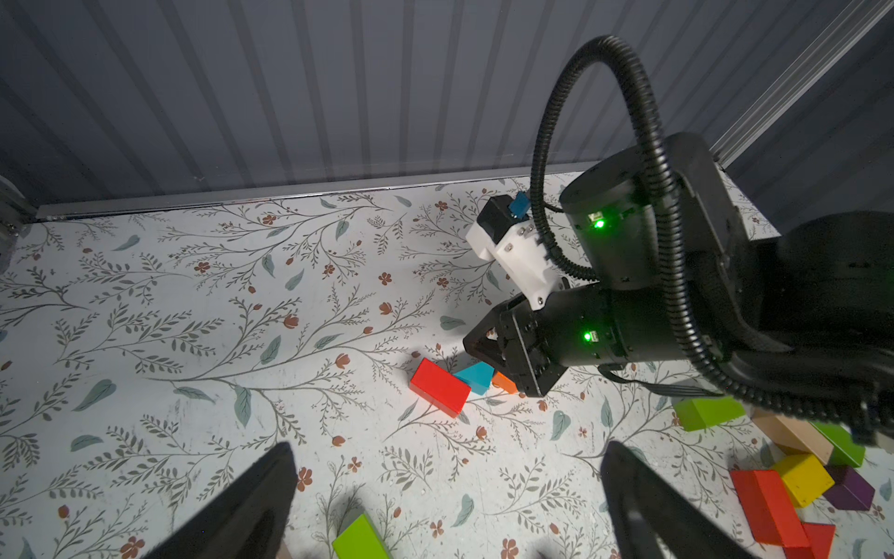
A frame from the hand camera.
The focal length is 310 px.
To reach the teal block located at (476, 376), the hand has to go right.
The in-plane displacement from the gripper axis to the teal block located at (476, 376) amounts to 3.1cm to the right and 14.6cm down.
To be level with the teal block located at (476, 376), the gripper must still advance 18.7cm.
